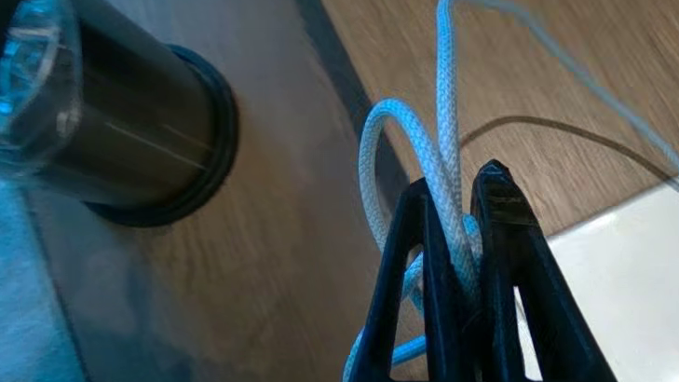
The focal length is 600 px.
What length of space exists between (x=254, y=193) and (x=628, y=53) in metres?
0.530

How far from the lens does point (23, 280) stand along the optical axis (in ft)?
2.584

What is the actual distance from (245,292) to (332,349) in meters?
0.124

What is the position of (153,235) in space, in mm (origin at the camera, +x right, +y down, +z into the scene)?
(-225, 55, 761)

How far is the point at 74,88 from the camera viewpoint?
0.481 meters

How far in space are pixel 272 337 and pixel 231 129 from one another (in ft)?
0.832

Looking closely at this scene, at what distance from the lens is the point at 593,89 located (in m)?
0.270

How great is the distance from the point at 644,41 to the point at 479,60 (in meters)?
0.077

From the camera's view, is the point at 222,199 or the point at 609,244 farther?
the point at 222,199

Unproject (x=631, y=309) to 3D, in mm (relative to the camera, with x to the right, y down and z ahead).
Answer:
(130, 53, 252)

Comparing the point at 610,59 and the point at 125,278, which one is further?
the point at 125,278

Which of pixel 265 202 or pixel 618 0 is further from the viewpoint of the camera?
pixel 265 202

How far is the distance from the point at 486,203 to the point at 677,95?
0.195 m

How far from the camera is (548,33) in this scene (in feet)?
0.915

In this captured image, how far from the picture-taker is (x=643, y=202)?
0.844 ft

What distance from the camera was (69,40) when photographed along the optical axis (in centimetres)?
46.8

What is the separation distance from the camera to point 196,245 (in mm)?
745

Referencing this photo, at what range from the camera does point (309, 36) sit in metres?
0.758

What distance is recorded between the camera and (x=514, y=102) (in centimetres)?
27.8

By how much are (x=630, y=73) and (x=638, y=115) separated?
0.020m

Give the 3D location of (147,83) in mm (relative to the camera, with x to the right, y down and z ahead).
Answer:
(-183, -103, 608)
